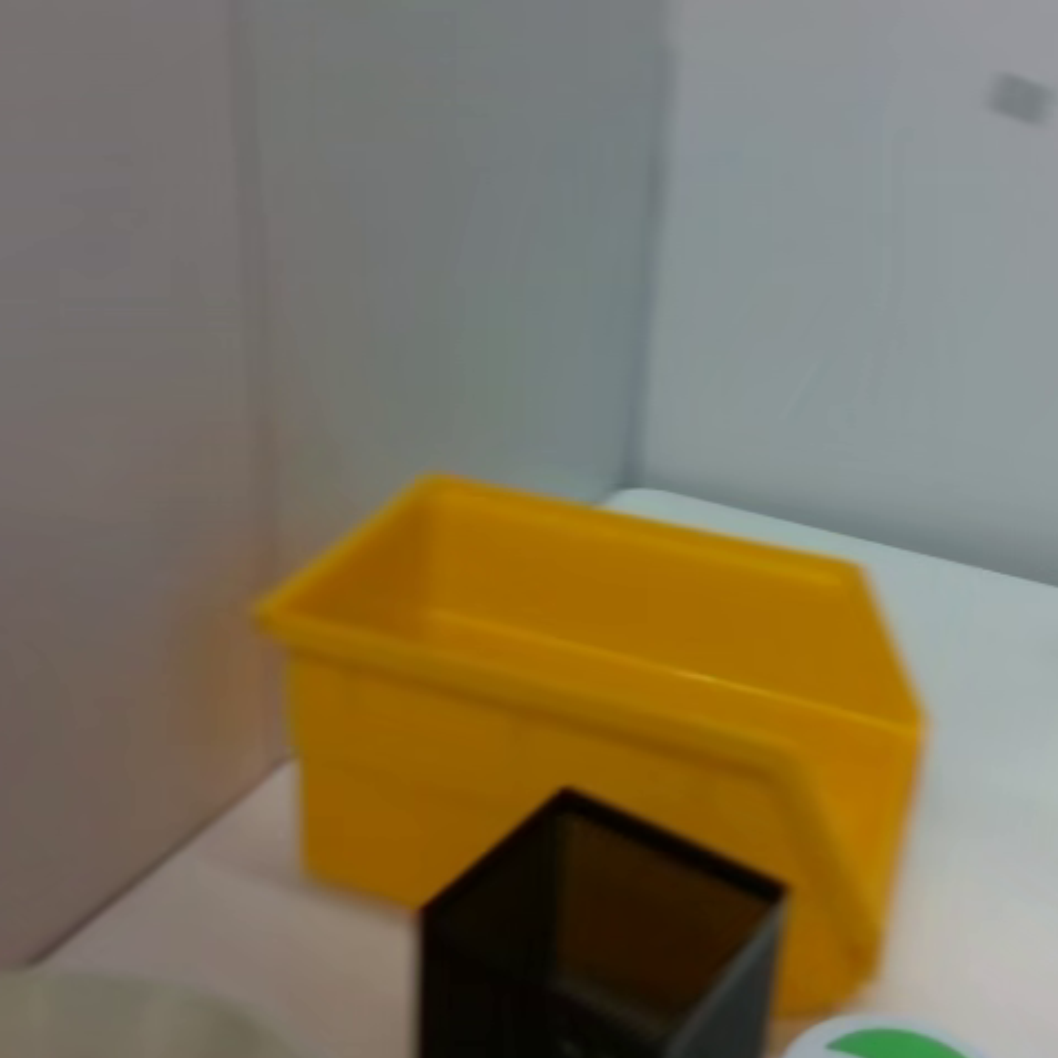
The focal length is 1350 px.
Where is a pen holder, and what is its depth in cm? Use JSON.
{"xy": [602, 932], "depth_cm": 40.4}
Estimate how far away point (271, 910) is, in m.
0.50
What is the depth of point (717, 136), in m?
0.80
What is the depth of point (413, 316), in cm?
59.4
